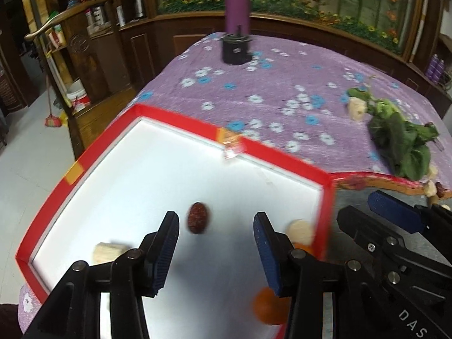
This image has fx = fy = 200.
Q: From this photo, how wide is the dark red date?
A: 0.8 inches.
Q: Distance of the dark red date from the lens?
A: 6.5 inches.
Q: How far does the orange lie from the point of view of this shot?
A: 4.3 inches.
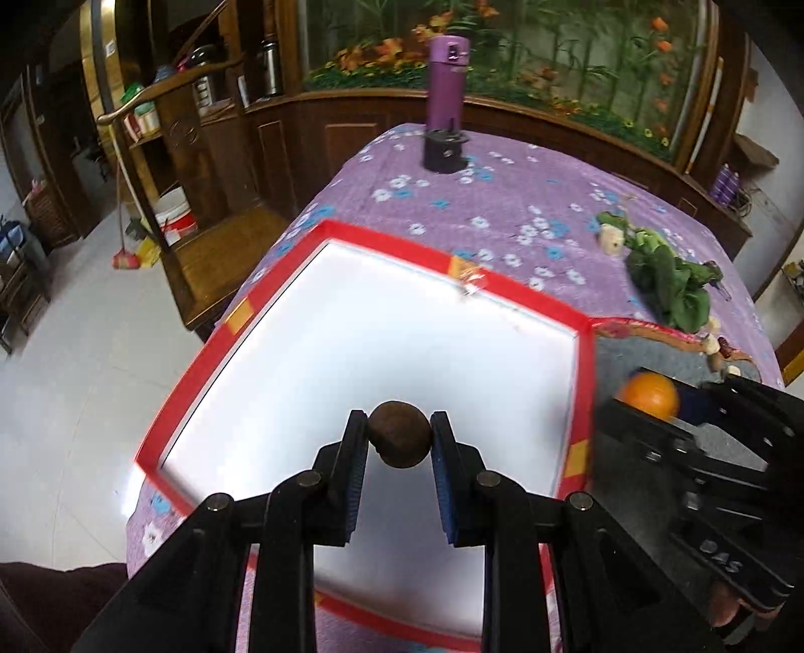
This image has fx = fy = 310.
Q: Distance of the purple flowered cloth from the lens?
A: 14.9 inches.
Q: How far does the red-rimmed box lie from the point of view of this shot?
A: 10.6 inches.
